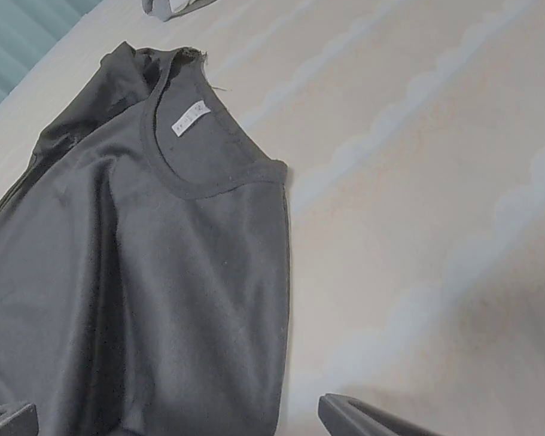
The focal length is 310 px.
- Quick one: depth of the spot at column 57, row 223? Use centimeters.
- 22.5cm
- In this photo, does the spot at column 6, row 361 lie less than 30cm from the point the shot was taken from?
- yes
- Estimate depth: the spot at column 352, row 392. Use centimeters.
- 10.8cm
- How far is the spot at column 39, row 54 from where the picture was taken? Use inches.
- 45.1in
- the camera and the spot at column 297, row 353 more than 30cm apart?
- no
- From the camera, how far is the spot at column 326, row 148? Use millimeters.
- 171mm
